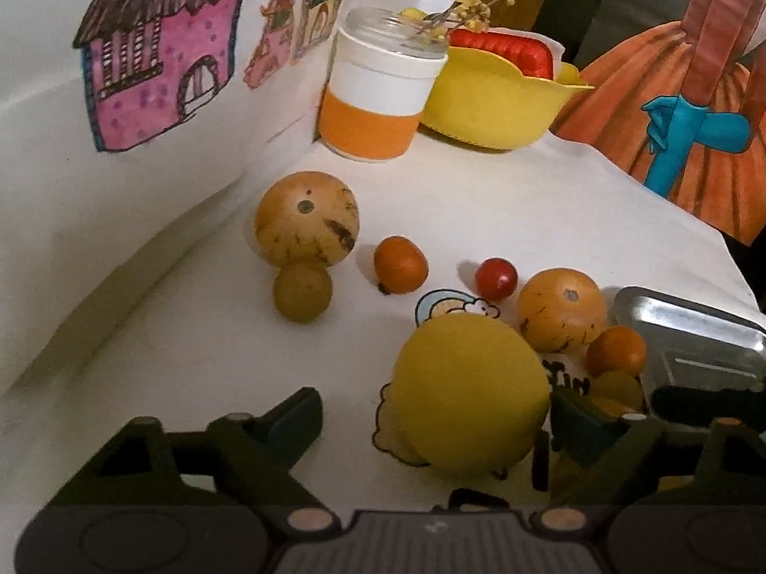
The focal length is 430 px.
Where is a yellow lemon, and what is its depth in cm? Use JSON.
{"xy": [469, 389], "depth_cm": 13.4}
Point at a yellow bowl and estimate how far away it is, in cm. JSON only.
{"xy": [483, 102], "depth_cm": 34.2}
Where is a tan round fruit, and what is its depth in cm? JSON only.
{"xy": [308, 215], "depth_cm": 18.6}
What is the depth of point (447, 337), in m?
0.144
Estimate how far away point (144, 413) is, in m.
0.127
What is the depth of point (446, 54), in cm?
28.6
